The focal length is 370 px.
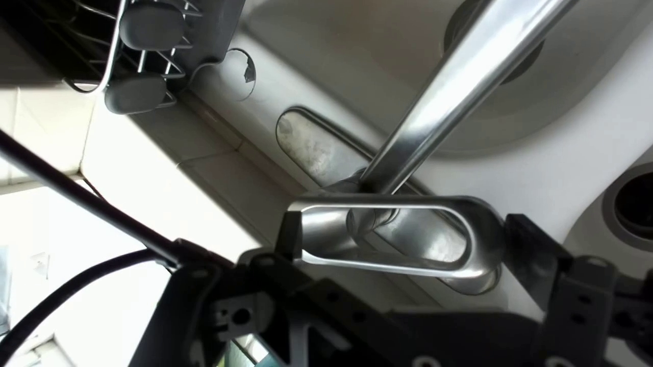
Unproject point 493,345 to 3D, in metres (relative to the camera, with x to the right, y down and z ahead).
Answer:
(0.037, 0.036, 0.084)

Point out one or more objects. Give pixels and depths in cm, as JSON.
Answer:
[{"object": "looped tap handle", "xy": [488, 237], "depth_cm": 15.9}, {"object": "spout", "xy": [459, 91], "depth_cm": 17.2}]

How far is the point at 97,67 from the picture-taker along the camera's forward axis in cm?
39.4

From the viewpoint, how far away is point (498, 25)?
142 mm

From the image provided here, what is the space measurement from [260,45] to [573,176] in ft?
1.01

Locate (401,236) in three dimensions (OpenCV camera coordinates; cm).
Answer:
(6.6, 4.7, 34.3)

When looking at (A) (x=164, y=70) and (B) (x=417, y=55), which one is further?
(B) (x=417, y=55)

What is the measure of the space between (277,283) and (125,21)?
0.26 metres

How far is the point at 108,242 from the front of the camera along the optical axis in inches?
17.01

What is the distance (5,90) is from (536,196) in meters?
0.45

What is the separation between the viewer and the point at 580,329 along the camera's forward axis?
0.264 ft

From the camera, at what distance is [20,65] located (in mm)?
352

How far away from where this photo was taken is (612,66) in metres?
0.26

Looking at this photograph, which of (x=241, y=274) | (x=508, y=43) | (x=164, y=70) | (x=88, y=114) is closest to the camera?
(x=241, y=274)

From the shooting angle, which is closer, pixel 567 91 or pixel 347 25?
pixel 567 91

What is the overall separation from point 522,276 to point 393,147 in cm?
11.9

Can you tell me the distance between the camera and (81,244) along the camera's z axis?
448 mm

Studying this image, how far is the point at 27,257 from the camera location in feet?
1.50
